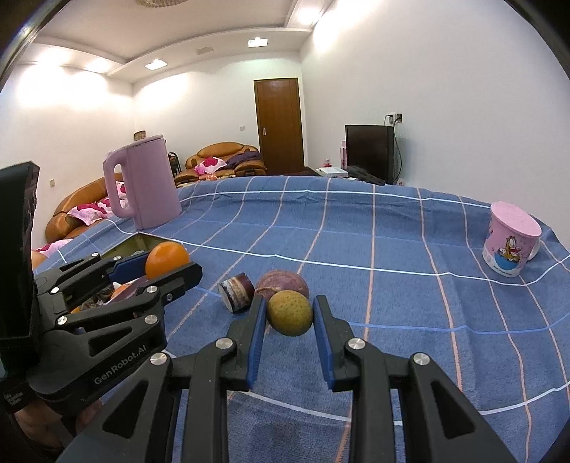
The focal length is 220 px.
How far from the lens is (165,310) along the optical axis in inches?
8.67

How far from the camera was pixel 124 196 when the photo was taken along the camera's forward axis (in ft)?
7.539

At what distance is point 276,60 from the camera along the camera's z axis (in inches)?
127.24

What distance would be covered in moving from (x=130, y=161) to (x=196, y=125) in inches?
163.78

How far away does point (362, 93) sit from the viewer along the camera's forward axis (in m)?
1.684

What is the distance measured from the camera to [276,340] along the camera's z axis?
0.606 ft

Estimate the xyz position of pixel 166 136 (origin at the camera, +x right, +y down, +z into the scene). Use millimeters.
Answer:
(-2459, -2212, 3561)

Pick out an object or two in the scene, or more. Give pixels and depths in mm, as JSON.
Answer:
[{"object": "yellow-green round fruit", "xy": [289, 312], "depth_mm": 110}]

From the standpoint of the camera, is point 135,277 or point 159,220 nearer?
point 135,277

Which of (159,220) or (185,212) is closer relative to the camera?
(159,220)

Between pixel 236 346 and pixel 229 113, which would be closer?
pixel 236 346

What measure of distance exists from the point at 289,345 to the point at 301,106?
4.675 meters

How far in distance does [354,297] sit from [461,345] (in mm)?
128

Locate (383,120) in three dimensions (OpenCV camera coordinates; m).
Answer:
(0.819, -1.065, 1.520)

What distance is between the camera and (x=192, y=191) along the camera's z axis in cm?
54.5

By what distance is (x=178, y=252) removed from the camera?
0.492 ft

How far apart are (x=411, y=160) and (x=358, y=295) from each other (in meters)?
1.526

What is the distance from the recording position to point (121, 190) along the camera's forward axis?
2.344 meters
